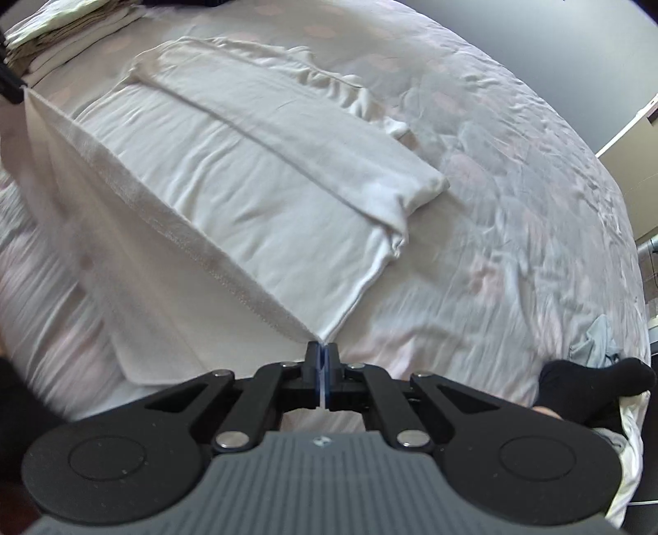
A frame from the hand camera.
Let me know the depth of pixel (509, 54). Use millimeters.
1187 millimeters.
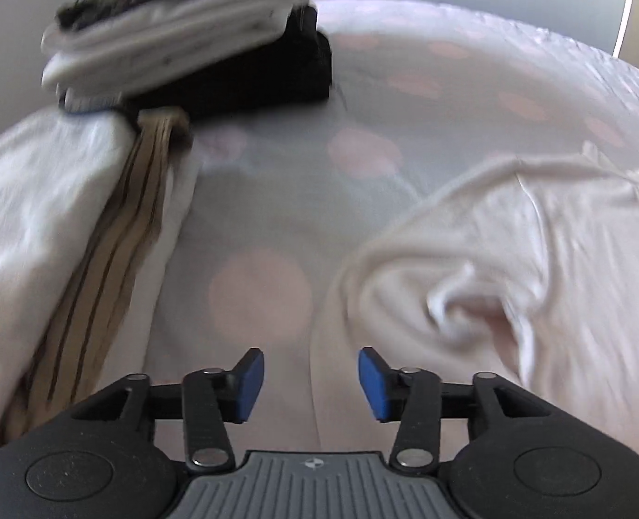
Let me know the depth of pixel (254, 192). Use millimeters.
293 millimeters.
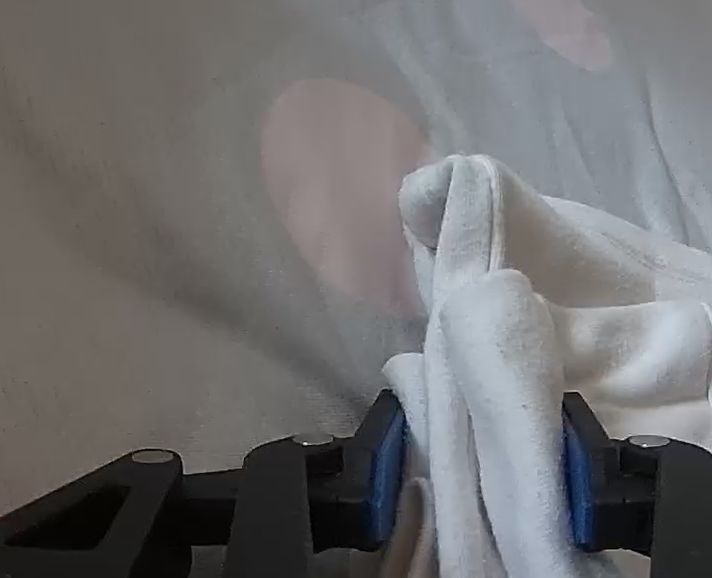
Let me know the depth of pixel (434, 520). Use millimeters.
136 millimeters.
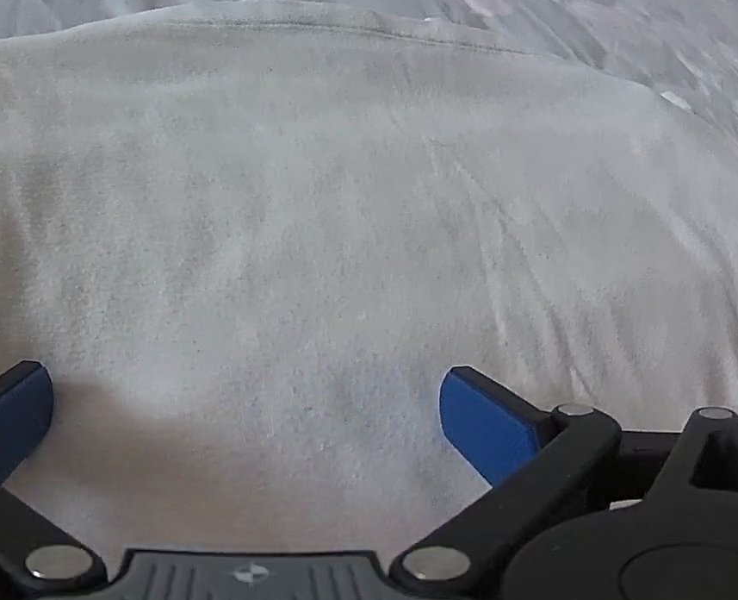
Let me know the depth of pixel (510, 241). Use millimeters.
191 millimeters.
